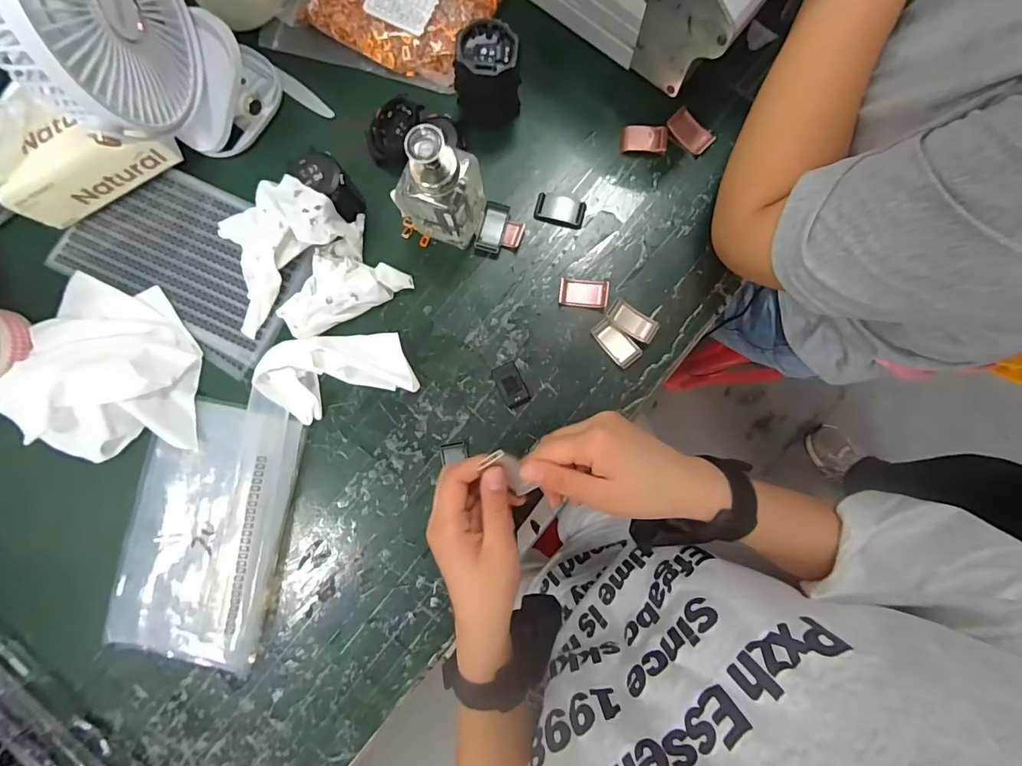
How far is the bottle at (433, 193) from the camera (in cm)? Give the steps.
Edge pixels: (426, 123), (426, 247)
Physical size ≈ 10.2 cm
Size in the image = 247 − 123 = 124 px
Focal length ≈ 460 px
Depth = focal length × physical size ÷ size in the image = 460 × 10.2 ÷ 124 = 37.8 cm
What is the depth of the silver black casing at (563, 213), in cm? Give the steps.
Edge pixels: (535, 204), (584, 216)
Physical size ≈ 4.7 cm
Size in the image = √((584 − 535)² + (216 − 204)²) = 50 px
Depth = focal length × physical size ÷ size in the image = 460 × 4.7 ÷ 50 = 43.2 cm
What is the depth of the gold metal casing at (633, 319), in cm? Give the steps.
Edge pixels: (610, 308), (654, 336)
Physical size ≈ 4.7 cm
Size in the image = √((654 − 610)² + (336 − 308)²) = 52 px
Depth = focal length × physical size ÷ size in the image = 460 × 4.7 ÷ 52 = 41.6 cm
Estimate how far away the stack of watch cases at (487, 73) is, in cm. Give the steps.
Edge pixels: (485, 18), (489, 127)
Physical size ≈ 9.7 cm
Size in the image = √((489 − 485)² + (127 − 18)²) = 109 px
Depth = focal length × physical size ÷ size in the image = 460 × 9.7 ÷ 109 = 40.9 cm
